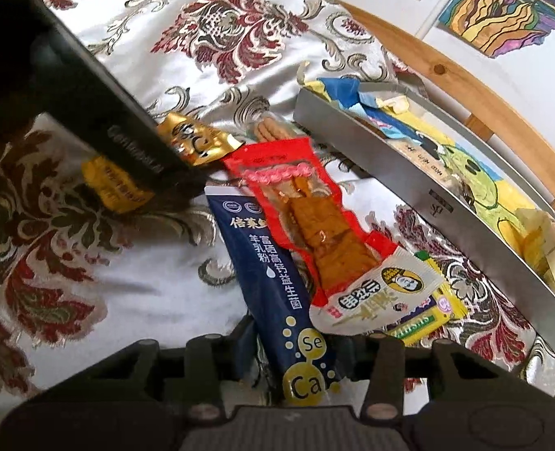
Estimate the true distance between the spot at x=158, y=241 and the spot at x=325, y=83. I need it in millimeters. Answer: Roughly 236 mm
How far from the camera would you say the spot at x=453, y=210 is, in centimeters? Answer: Roughly 20.2 cm
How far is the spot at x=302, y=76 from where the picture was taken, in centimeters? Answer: Roughly 27.3 cm
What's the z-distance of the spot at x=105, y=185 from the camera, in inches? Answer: Roughly 6.0 in
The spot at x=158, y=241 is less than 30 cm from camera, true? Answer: Yes
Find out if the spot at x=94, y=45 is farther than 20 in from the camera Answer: No
